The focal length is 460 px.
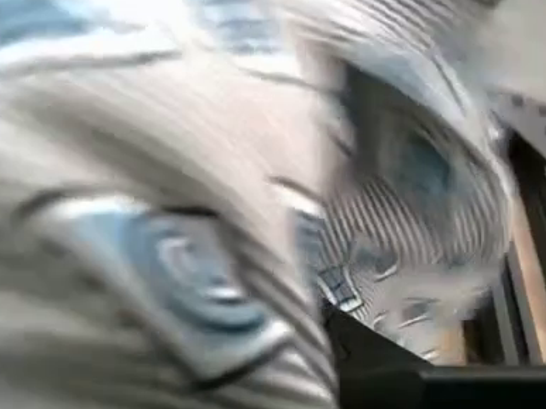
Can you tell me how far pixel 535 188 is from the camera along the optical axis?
0.266m

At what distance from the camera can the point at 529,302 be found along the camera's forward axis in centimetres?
22.6

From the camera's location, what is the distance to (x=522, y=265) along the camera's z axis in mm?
240

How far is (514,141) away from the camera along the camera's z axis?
27.7 centimetres

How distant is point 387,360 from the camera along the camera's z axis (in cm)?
6.3

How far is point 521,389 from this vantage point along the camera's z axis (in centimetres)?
3.8

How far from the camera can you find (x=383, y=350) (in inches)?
2.60

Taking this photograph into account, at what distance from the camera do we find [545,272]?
0.240 metres

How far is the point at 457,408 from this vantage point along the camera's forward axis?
0.037 metres
